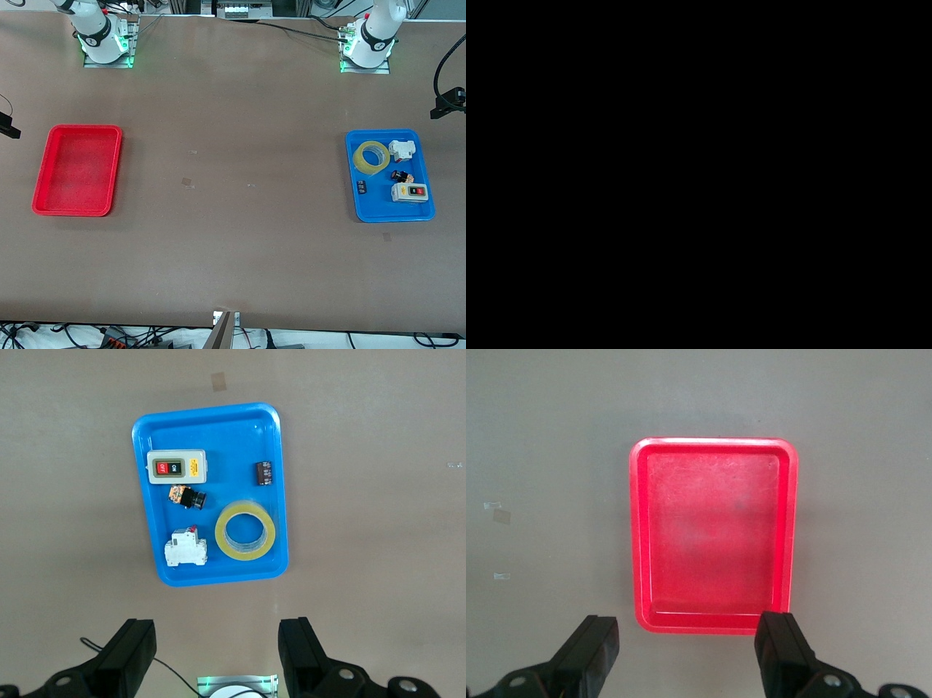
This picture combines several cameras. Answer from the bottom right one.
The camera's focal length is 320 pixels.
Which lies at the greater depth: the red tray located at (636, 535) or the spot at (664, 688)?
the spot at (664, 688)
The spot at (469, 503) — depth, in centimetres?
56.7 cm
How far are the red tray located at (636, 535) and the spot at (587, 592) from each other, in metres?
0.158 m
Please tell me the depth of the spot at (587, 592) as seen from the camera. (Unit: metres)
0.586 m
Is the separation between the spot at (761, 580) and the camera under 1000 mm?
yes
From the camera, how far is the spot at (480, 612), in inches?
24.0 in
